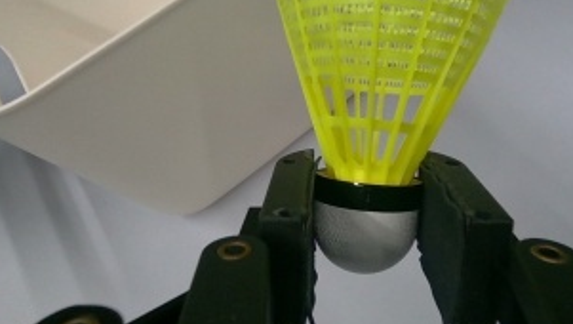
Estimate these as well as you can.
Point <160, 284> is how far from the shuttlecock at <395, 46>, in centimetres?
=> ~23.8 centimetres
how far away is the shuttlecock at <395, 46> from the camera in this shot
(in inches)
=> ~3.0 inches
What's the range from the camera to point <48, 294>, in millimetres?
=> ~289 millimetres
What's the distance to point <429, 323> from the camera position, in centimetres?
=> ~21.4 centimetres
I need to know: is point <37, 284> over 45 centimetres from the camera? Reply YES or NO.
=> NO
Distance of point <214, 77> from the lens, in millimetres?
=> ~185 millimetres
